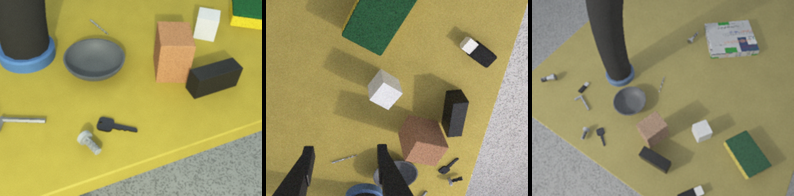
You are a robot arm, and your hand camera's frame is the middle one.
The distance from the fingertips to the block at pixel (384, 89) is 25.1 cm.
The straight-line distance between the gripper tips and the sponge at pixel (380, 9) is 24.0 cm.
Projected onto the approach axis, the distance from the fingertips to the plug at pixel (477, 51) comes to 25.8 cm.
